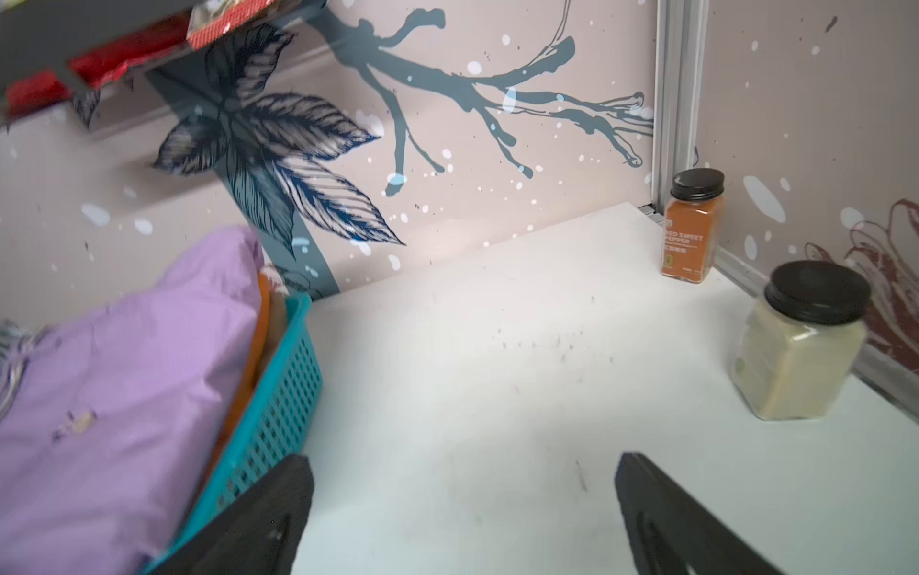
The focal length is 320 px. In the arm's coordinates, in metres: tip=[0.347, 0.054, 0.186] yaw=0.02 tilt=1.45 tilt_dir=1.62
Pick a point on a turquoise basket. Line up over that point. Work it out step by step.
Turquoise basket: at (269, 434)
Going straight down, the gripper lands: below the picture
Error right in the picture: about -0.192 m
Error up in the picture: about 0.107 m
Picture right, in the arm's axes = (cos(yaw), sin(yaw)) = (cos(0.02), sin(0.02)) = (1.000, 0.020)
Picture up, in the arm's axes = (-sin(yaw), cos(yaw)) = (-0.020, 1.000)
Move = error right * picture right + error up * picture up = -0.192 * (1.000, 0.020) + 0.107 * (-0.020, 1.000) = (-0.194, 0.103) m
Target = tip + move = (0.347, 0.054) + (-0.194, 0.103) = (0.153, 0.157) m
Distance to move = sqrt((-0.194)^2 + 0.103^2) = 0.220 m
Lined up to begin with (within 0.02 m)? 0.220 >= 0.02, so no
